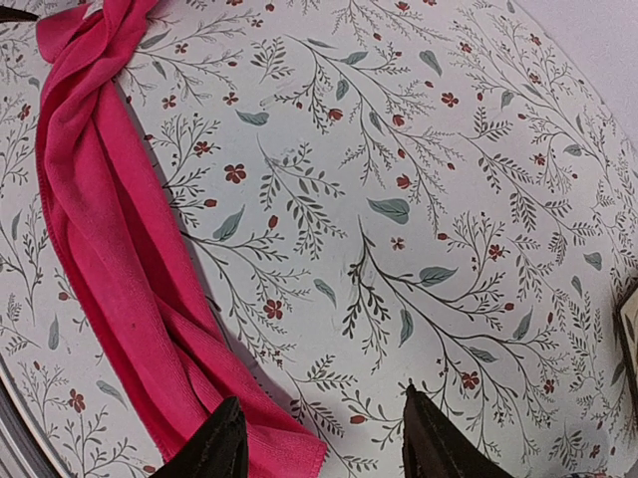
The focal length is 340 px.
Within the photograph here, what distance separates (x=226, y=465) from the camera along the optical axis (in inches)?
2.90

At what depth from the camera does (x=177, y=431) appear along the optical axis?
8.00 inches

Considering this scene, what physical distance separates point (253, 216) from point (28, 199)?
0.713ft

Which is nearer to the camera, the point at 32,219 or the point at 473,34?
the point at 32,219

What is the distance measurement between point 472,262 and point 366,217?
9.3cm

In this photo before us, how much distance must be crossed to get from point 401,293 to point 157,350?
17.3 centimetres

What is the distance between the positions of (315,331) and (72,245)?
0.197m

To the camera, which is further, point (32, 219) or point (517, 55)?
point (517, 55)

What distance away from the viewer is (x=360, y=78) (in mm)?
274

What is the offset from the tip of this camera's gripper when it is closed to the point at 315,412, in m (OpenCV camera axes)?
(-0.005, 0.073, 0.127)

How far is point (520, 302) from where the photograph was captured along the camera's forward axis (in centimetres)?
24.9

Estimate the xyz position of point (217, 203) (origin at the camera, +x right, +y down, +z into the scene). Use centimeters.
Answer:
(-7.6, -2.4, 24.2)

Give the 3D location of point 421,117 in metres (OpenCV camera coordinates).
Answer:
(0.087, -0.103, 0.272)

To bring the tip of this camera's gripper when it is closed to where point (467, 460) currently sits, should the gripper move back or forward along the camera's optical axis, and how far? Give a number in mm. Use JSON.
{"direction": "back", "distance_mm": 37}

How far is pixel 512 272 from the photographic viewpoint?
9.97 inches

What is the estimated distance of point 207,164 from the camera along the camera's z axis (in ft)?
0.811

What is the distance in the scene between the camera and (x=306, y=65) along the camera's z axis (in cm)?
27.2

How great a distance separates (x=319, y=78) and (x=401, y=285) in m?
0.184

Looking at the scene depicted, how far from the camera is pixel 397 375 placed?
23.0 cm

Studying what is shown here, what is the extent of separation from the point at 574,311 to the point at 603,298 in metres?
0.050

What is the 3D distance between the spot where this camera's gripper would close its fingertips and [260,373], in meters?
0.143

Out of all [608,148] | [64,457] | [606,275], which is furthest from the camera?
[608,148]

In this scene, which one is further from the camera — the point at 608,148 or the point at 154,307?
the point at 608,148

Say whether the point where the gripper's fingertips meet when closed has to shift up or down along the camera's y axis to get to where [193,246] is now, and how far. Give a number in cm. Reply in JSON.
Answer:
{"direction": "up", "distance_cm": 4.5}

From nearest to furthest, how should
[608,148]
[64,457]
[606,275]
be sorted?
[64,457], [606,275], [608,148]

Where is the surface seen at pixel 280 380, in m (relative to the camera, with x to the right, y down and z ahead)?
(-0.028, 0.101, 0.223)

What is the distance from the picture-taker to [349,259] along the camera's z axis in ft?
0.799
